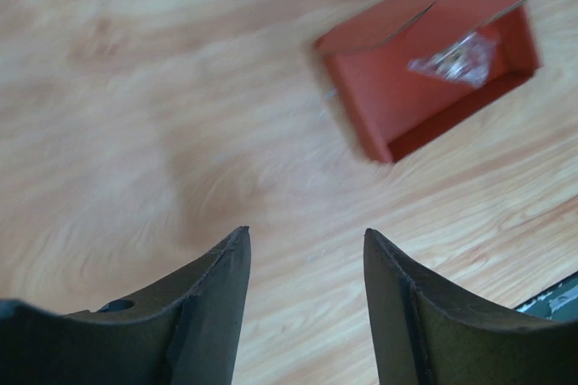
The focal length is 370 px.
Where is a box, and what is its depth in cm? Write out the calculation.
Position in the image: (404, 106)
Edge pixels: (344, 106), (523, 7)
Span in pixels = sqrt((523 - 344)^2 + (106 - 7)^2) = 205 px
Physical span ≈ 12.6 cm
Depth = focal length * physical span / span in pixels = 370 * 12.6 / 205 = 22.7 cm
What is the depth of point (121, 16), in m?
0.183
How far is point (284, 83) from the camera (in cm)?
21.4
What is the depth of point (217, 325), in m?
0.093
